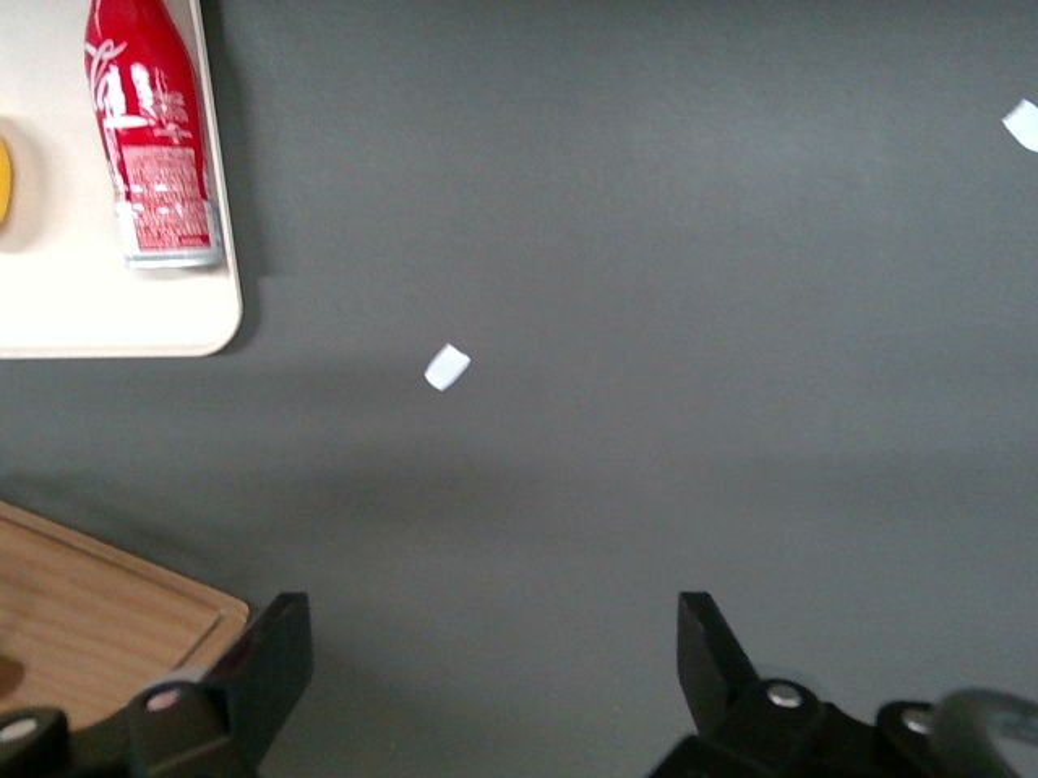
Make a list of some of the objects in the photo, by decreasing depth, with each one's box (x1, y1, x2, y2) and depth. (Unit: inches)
- small white paper piece: [425, 344, 472, 391], 16.1 in
- white tray: [0, 0, 242, 358], 16.0 in
- wooden cutting board: [0, 502, 248, 728], 15.1 in
- red coca-cola bottle: [84, 0, 222, 267], 13.1 in

